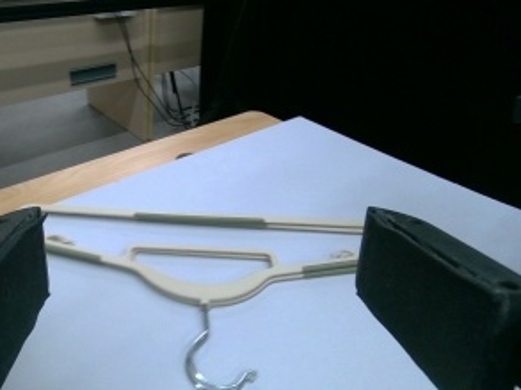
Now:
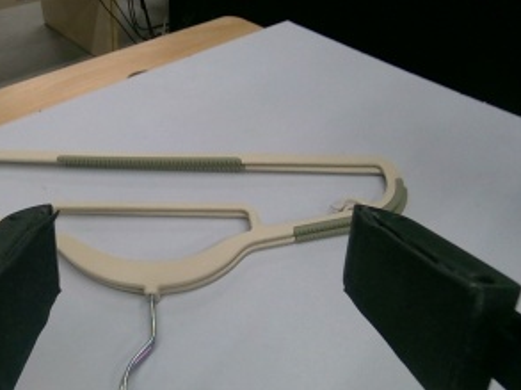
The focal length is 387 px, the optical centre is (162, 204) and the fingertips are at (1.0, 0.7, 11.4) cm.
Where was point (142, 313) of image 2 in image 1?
[198, 318]
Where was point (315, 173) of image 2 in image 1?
[320, 231]
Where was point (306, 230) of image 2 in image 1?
[312, 269]
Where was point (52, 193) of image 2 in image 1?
[131, 238]
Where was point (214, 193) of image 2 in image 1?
[245, 242]
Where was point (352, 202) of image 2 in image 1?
[346, 252]
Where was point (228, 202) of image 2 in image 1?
[255, 248]
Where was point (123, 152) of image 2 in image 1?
[180, 212]
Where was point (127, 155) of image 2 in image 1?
[182, 214]
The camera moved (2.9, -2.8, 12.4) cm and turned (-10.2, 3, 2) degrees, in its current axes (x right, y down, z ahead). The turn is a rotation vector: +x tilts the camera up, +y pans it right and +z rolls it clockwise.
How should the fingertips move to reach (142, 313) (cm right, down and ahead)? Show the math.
In image 1: (198, 318)
Lens distortion: small
With the camera's turn undone = (198, 318) rotated by (10.2, -3, -2) degrees = (179, 245)
Parallax in y = 245 − 313 = -68 px
Pixels from centre = 245 − 204 = 41 px
Depth = (focal length × move down − pixels from centre × move ahead) ÷ parallax = (387 × (-2.8) − 41 × 12.4) ÷ (-68) = (-1083.6 − 508.4) ÷ (-68) = -1592 ÷ (-68) = 23.4 cm
Right of the camera = (x − centre x) × depth ÷ focal length = (142 − 162) × 23.4 ÷ 387 = -1.2 cm
Down from the camera = (y − centre y) × depth ÷ focal length = (313 − 204) × 23.4 ÷ 387 = 6.6 cm
Offset = (right, down, depth) − fingertips = (-1.2, 6.6, 23.4) − (1.0, 0.7, 11.4) = (-2.2, 5.9, 12.0) cm
If I closed now, would that point be between the fingertips? no
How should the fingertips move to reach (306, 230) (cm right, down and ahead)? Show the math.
In image 1: (312, 269)
Lens distortion: small
With the camera's turn undone = (312, 269) rotated by (10.2, -3, -2) degrees = (288, 194)
Parallax in y = 194 − 230 = -36 px
Pixels from centre = 194 − 204 = -10 px
Depth = (focal length × move down − pixels from centre × move ahead) ÷ parallax = (387 × (-2.8) − (-10) × 12.4) ÷ (-36) = (-1083.6 − (-124)) ÷ (-36) = -959.6 ÷ (-36) = 26.7 cm
Right of the camera = (x − centre x) × depth ÷ focal length = (306 − 162) × 26.7 ÷ 387 = 9.9 cm
Down from the camera = (y − centre y) × depth ÷ focal length = (230 − 204) × 26.7 ÷ 387 = 1.8 cm
Offset = (right, down, depth) − fingertips = (9.9, 1.8, 26.7) − (1.0, 0.7, 11.4) = (8.9, 1.1, 15.3) cm
If I closed now, would that point be between the fingertips? no
